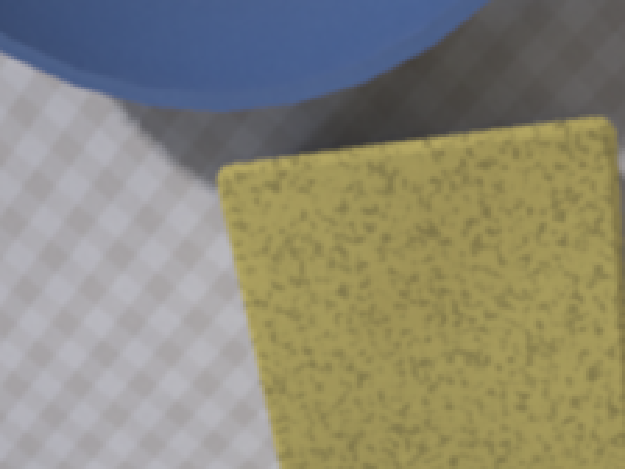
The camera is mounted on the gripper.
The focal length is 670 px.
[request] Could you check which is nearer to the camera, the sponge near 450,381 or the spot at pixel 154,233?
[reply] The sponge near 450,381
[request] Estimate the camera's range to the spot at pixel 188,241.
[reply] 17cm
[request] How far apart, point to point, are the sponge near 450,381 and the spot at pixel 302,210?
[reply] 4cm
